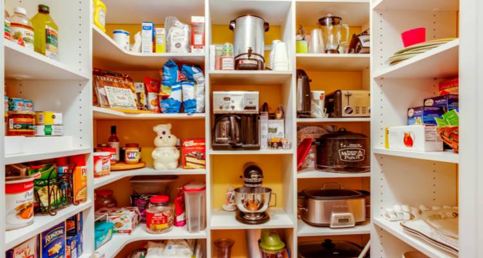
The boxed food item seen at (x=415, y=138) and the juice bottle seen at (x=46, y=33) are 1.6 meters apart.
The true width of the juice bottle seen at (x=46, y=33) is 0.1 meters.
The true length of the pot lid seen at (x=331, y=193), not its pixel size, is 0.4 meters.
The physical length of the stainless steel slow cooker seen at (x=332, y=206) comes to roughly 0.4 meters.
